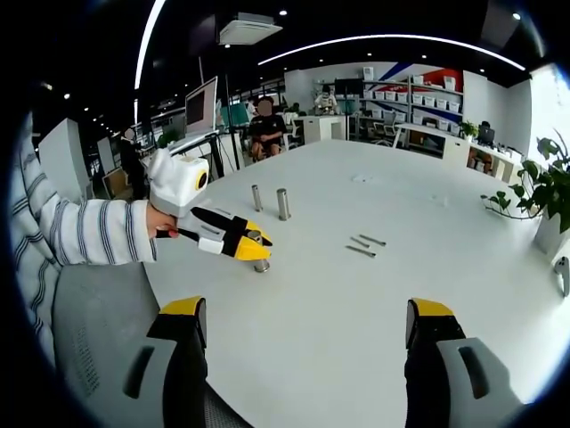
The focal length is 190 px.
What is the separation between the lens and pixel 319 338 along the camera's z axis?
7.31 inches

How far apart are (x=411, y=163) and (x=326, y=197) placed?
0.510 meters

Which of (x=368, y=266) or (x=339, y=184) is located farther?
(x=339, y=184)

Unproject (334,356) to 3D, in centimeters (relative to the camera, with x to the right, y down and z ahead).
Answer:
(4.1, 15.1, 16.4)

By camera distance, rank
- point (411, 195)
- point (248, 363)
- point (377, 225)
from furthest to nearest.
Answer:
1. point (411, 195)
2. point (377, 225)
3. point (248, 363)

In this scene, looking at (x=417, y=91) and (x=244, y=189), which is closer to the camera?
(x=244, y=189)

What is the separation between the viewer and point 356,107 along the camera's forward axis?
391.8cm

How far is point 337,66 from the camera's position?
4383mm

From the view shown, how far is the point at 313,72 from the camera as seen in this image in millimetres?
4916

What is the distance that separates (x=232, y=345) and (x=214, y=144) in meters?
0.910

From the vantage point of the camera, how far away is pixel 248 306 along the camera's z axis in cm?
23.0

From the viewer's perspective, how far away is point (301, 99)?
5.428 metres

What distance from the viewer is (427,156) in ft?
2.646

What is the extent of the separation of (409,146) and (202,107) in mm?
4811

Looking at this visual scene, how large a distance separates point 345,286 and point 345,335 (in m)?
0.074

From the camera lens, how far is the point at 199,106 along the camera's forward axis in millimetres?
678

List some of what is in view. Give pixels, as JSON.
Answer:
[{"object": "person", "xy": [264, 125]}]

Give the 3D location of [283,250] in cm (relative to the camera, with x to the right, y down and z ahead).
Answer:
(-2.3, 5.5, 32.0)
